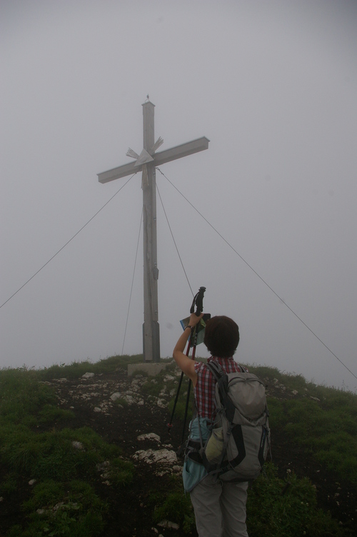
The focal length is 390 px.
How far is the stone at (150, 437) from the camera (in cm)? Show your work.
Edge pixels: (137, 437), (160, 438)
Physical span: about 35.3 cm
Apparent span = sqrt((160 - 137)^2 + (438 - 437)^2) = 23 px
Distance from the camera = focal length * physical span / apparent span = 390 * 35.3 / 23 = 598.6 cm
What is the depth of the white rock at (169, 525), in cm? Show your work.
Edge pixels: (157, 523), (179, 526)
Physical span: about 23.3 cm
Apparent span = sqrt((179 - 157)^2 + (526 - 523)^2) = 22 px
Distance from the camera = focal length * physical span / apparent span = 390 * 23.3 / 22 = 413.0 cm
